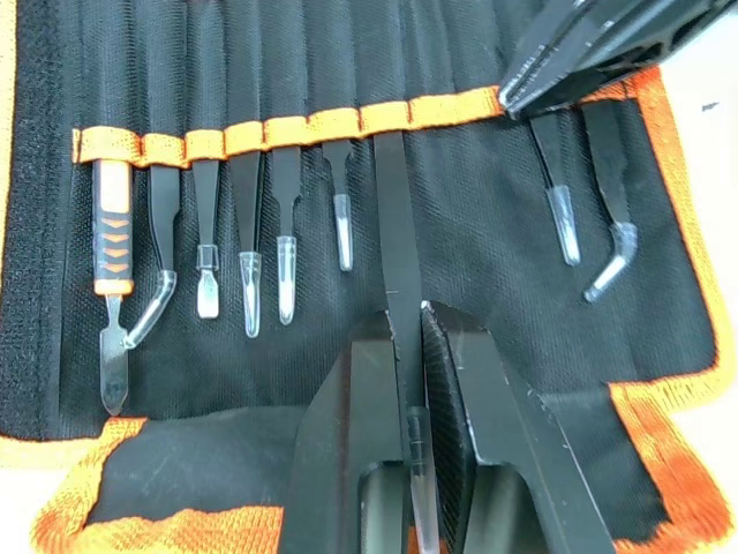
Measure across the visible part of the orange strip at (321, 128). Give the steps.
Physical span ≈ 13.1 cm
Opposite edges: (72, 154), (501, 110)
Span in pixels = sqrt((501 - 72)^2 + (154 - 110)^2) = 431 px
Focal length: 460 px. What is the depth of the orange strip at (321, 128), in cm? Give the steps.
Distance from the camera = focal length * physical span / span in pixels = 460 * 13.1 / 431 = 14.0 cm
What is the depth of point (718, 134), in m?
0.133
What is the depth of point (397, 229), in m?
0.130
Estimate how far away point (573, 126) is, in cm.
13.6
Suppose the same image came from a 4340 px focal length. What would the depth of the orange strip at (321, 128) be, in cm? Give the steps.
Distance from the camera = focal length * physical span / span in pixels = 4340 * 13.1 / 431 = 131.9 cm
